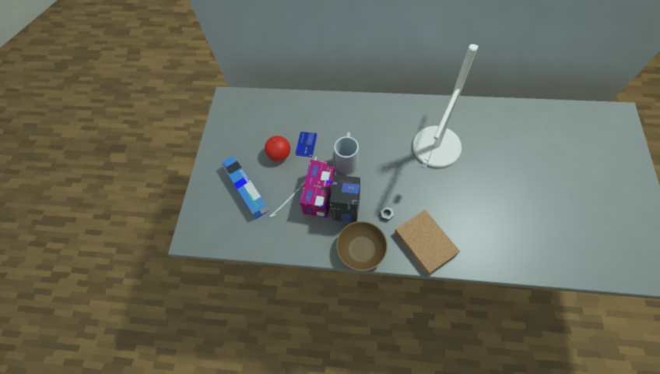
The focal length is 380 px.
[request] How much distance separates the camera from the box seen at (244, 187) (meters)? Roughly is fine. Tell me briefly.
[reply] The depth is 1.1 m.
[request] Guess how far the card seen at (306, 144) is from the lens. (Unit: meters) Roughly is fine. Tell me briefly.
[reply] It's about 1.1 m away.
[request] depth from camera for the bowl seen at (362, 245)
(Unit: meters) Roughly is fine. Tell me briefly.
[reply] The depth is 1.0 m.
[request] Please report the distance between the lens and the point at (70, 222). (Unit: meters) Roughly is fine. Tell me briefly.
[reply] That's 1.8 m.
[request] Which of the point at (329, 195) or the point at (404, 285) is the shorter distance from the camera? Tell me briefly.
[reply] Pretty sure it's the point at (329, 195).
